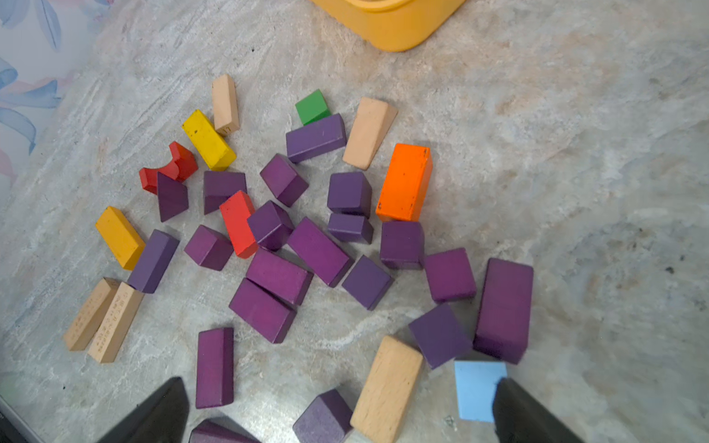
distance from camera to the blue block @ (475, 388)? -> 21.0 cm
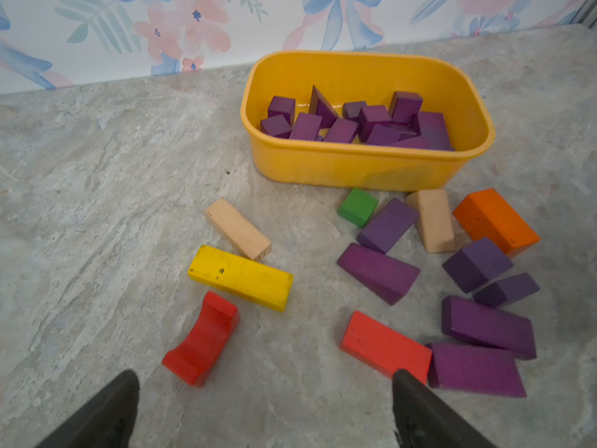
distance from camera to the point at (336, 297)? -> 23.9 cm
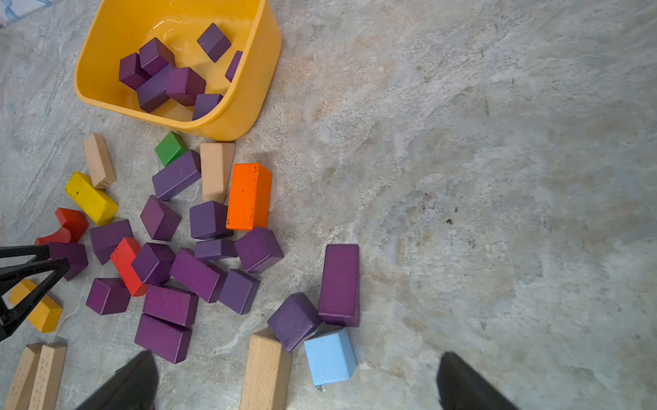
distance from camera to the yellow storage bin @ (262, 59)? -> 29.3 cm
